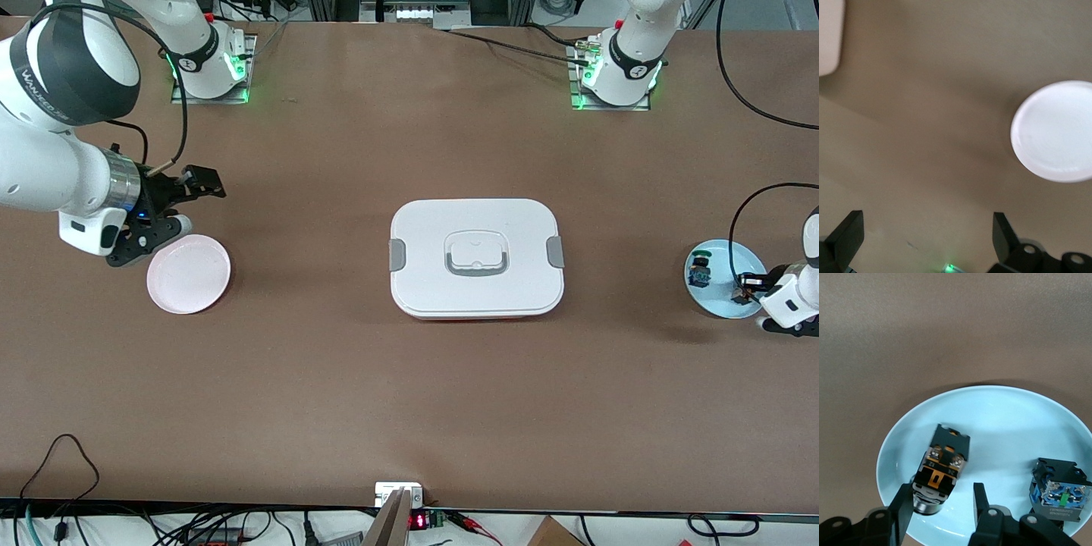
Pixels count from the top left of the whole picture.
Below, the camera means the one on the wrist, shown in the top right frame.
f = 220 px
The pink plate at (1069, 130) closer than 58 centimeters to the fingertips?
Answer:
Yes
